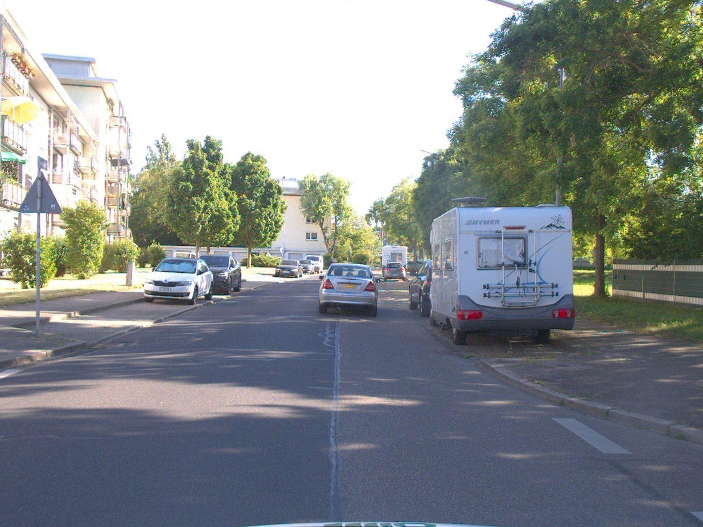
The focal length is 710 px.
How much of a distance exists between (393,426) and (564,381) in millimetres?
3527

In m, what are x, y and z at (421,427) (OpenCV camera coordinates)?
(0.65, 1.47, 6.70)

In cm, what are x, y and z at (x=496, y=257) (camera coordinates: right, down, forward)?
(276, -11, 1354)

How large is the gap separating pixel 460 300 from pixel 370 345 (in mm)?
1880

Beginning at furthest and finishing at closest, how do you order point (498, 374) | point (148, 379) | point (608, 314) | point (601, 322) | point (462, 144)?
point (462, 144), point (608, 314), point (601, 322), point (498, 374), point (148, 379)

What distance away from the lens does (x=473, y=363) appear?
1168cm

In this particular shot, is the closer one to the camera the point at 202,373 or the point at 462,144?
the point at 202,373

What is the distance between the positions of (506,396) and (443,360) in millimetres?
3119

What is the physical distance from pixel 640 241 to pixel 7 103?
2879 centimetres

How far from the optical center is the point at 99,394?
25.8ft

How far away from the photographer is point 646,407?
772cm

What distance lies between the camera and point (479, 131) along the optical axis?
25432mm

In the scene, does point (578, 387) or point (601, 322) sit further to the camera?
point (601, 322)

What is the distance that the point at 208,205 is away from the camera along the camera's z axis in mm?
51344

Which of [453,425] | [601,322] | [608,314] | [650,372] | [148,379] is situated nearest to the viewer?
[453,425]

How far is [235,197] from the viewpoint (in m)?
64.5

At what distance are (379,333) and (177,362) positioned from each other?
20.0ft

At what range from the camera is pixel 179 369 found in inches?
374

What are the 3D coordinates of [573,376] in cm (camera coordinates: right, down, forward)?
(302, 147, 969)

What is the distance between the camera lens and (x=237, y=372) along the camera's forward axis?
9431 mm

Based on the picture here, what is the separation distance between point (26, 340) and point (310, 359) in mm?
5223

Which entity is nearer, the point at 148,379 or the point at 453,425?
the point at 453,425

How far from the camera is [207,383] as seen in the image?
853 centimetres
